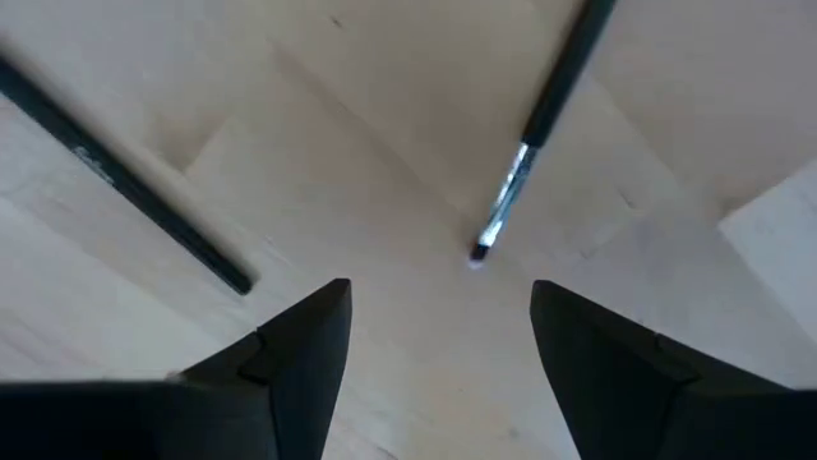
### left/right + up/down from the gripper's centerline to the thin dark metal-ferruled brush seen at <536, 128>
Give it in m. A rough figure will do. Format: JSON Count right and down as positive.
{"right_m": 0.02, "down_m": -0.04}

